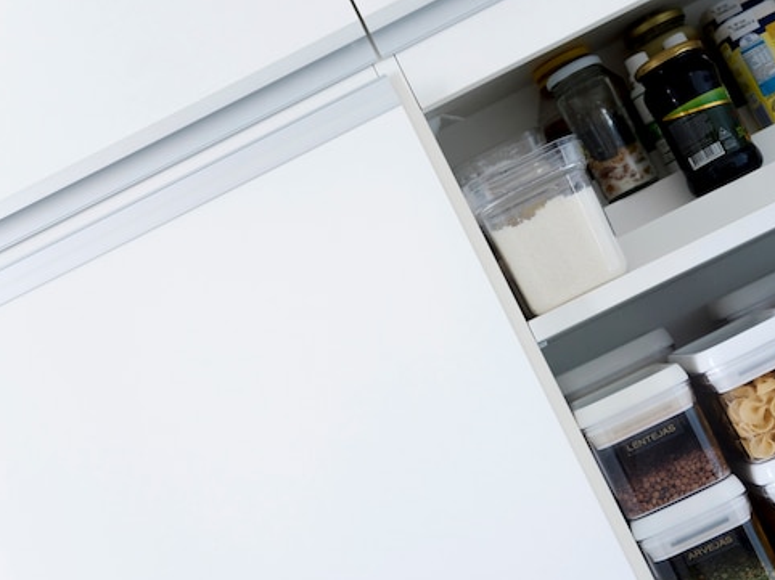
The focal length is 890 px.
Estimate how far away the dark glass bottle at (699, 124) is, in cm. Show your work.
Endpoints: (665, 39), (737, 179)
Physical span ≈ 17.1 cm
Span in the image = √((737 - 665)² + (179 - 39)²) = 157 px
Distance = focal length · physical span / span in the image = 890 · 17.1 / 157 = 96.9 cm
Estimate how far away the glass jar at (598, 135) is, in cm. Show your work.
Endpoints: (570, 61), (638, 190)
Physical span ≈ 17.0 cm
Span in the image = √((638 - 570)² + (190 - 61)²) = 146 px
Distance = focal length · physical span / span in the image = 890 · 17.0 / 146 = 103.6 cm
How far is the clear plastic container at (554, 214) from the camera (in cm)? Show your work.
Endpoints: (510, 145), (579, 296)
Physical span ≈ 16.0 cm
Span in the image = √((579 - 510)² + (296 - 145)²) = 166 px
Distance = focal length · physical span / span in the image = 890 · 16.0 / 166 = 85.8 cm
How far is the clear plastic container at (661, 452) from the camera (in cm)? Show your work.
Endpoints: (620, 379), (679, 502)
Physical span ≈ 13.3 cm
Span in the image = √((679 - 620)² + (502 - 379)²) = 136 px
Distance = focal length · physical span / span in the image = 890 · 13.3 / 136 = 87.0 cm
